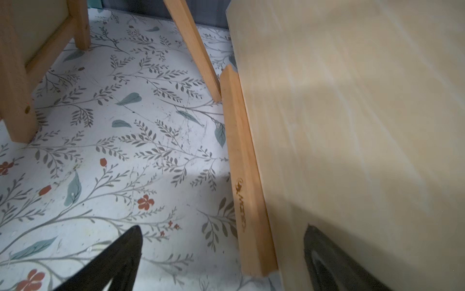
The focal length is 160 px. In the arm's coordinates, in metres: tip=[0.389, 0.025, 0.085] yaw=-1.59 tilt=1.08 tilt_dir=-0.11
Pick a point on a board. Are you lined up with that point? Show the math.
Board: pixel (352, 126)
Spot straight below the gripper: (212, 247)
Gap right in the picture ~ 0.057 m
Gap up in the picture ~ 0.043 m
Picture right, in the arm's axes = (cos(yaw), sin(yaw)) = (cos(-1.59), sin(-1.59)) = (-0.019, -1.000)
Picture up, in the arm's axes = (-sin(yaw), cos(yaw)) = (1.000, -0.019)
Move = gap right * picture right + gap up * picture up = 0.057 * (-0.019, -1.000) + 0.043 * (1.000, -0.019) = (0.042, -0.058) m
New position = tip + move = (0.389, 0.025) + (0.042, -0.058) = (0.431, -0.033) m
Distance to move = sqrt(0.042**2 + (-0.058)**2) = 0.072 m
Lined up (within 0.02 m)? 0.072 >= 0.02, so no
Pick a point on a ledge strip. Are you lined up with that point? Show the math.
Ledge strip: pixel (241, 163)
Spot straight below the gripper: (212, 247)
Gap right in the picture ~ 0.016 m
Gap up in the picture ~ 0.053 m
Picture right, in the arm's axes = (cos(yaw), sin(yaw)) = (cos(-1.59), sin(-1.59)) = (-0.019, -1.000)
Picture up, in the arm's axes = (-sin(yaw), cos(yaw)) = (1.000, -0.019)
Move = gap right * picture right + gap up * picture up = 0.016 * (-0.019, -1.000) + 0.053 * (1.000, -0.019) = (0.053, -0.017) m
New position = tip + move = (0.389, 0.025) + (0.053, -0.017) = (0.442, 0.008) m
Distance to move = sqrt(0.053**2 + (-0.017)**2) = 0.056 m
Lined up (within 0.02 m)? 0.056 >= 0.02, so no
